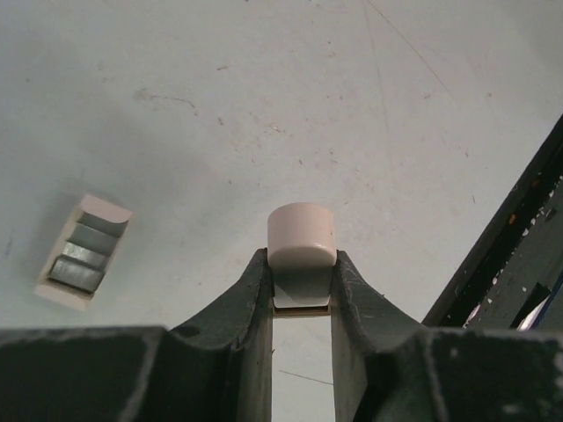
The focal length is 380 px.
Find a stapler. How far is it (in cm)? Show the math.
Location: (302, 229)
Opposite edges: (268, 261), (336, 257)
Apparent size = sqrt((336 - 268)^2 + (261 - 257)^2) = 68 px
Physical size ≈ 2.2 cm
Depth = focal length * physical size / apparent size = 380 * 2.2 / 68 = 12.3 cm
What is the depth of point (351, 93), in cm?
28.9
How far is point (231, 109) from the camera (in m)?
0.262
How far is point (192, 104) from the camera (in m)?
0.254
